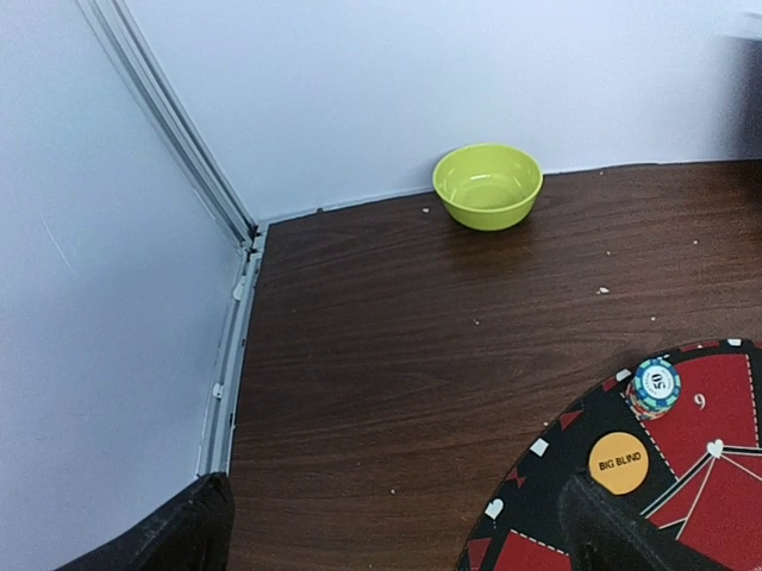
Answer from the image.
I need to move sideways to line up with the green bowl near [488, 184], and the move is 9.9 cm to the right.
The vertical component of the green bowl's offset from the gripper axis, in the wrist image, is 2.1 cm up.
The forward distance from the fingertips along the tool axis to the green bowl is 37.8 cm.
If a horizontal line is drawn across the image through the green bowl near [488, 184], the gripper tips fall below it.
